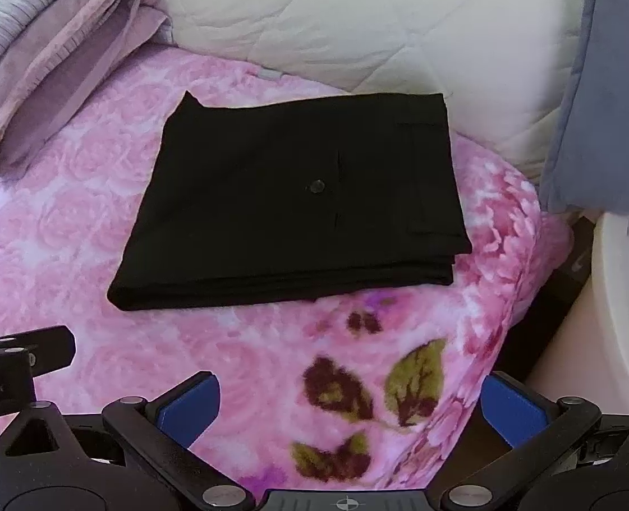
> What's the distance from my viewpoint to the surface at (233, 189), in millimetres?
422 millimetres
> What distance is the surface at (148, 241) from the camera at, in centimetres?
40.6 centimetres
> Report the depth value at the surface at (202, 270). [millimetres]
365 millimetres
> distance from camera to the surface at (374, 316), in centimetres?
34.7 centimetres
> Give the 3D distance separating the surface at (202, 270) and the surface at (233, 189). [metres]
0.100 metres
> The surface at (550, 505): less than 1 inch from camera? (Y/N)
N
